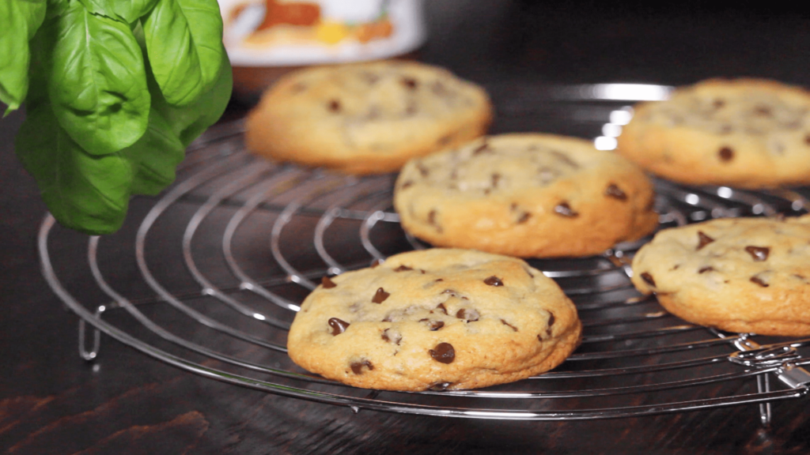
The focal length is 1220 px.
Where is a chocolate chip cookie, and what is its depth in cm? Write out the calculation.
Location: (435, 324)
Edges: (289, 333), (576, 317)
Size in pixels = sqrt((576 - 289)^2 + (333 - 317)^2) = 287 px
Physical size: about 8.8 cm
Distance = focal length * physical size / size in pixels = 1220 * 8.8 / 287 = 37.4 cm
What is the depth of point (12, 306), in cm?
43.1
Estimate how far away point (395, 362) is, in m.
0.359
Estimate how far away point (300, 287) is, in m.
0.442
